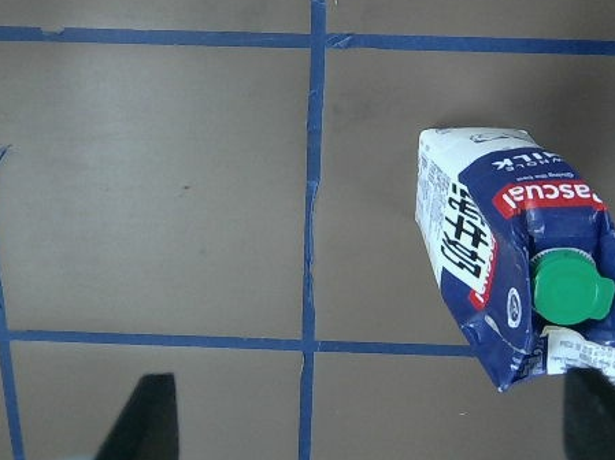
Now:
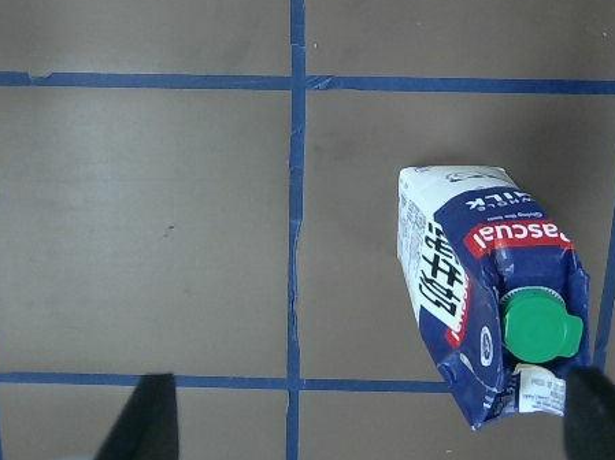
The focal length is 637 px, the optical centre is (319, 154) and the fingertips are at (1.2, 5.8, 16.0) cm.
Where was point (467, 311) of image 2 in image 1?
[493, 273]
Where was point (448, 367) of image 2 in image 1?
[472, 329]
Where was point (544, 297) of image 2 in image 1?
[576, 259]
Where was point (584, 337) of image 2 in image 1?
out of view
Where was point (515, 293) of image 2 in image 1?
[546, 254]
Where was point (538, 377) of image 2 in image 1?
[567, 339]
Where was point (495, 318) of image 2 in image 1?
[525, 279]
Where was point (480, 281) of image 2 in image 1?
[510, 241]
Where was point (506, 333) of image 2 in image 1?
[535, 295]
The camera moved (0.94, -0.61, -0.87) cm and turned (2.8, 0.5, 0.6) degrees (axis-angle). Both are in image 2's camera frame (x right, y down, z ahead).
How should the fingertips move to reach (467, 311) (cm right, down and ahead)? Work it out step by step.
Same point in image 1: (493, 273)
Lens distortion: small
Without the rotation = (493, 273) rotated by (-2.8, -0.5, -0.6) degrees = (490, 303)
Parallax in x = 490 - 467 = 23 px
Pixels from centre = 490 - 319 = 171 px
Depth = (focal length * move right - pixels from centre * move ahead) / parallax = (637 * 0.94 - 171 * (-0.87)) / 23 = (598.78 - (-148.77)) / 23 = 747.55 / 23 = 32.5 cm
Right of the camera = (x - centre x) * depth / focal length = (467 - 319) * 32.5 / 637 = 7.6 cm
Down from the camera = (y - centre y) * depth / focal length = (311 - 154) * 32.5 / 637 = 8.0 cm
Offset = (right, down, depth) - fingertips = (7.6, 8.0, 32.5) - (1.2, 5.8, 16.0) = (6.4, 2.2, 16.5) cm
Between the fingers? no
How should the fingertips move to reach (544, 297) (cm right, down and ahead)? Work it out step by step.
Same point in image 1: (576, 259)
Lens distortion: small
Without the rotation = (576, 259) rotated by (-2.8, -0.5, -0.6) degrees = (573, 288)
Parallax in x = 573 - 544 = 29 px
Pixels from centre = 573 - 319 = 254 px
Depth = (focal length * move right - pixels from centre * move ahead) / parallax = (637 * 0.94 - 254 * (-0.87)) / 29 = (598.78 - (-220.98)) / 29 = 819.76 / 29 = 28.3 cm
Right of the camera = (x - centre x) * depth / focal length = (544 - 319) * 28.3 / 637 = 10.0 cm
Down from the camera = (y - centre y) * depth / focal length = (297 - 154) * 28.3 / 637 = 6.4 cm
Offset = (right, down, depth) - fingertips = (10.0, 6.4, 28.3) - (1.2, 5.8, 16.0) = (8.8, 0.6, 12.3) cm
Between the fingers? no
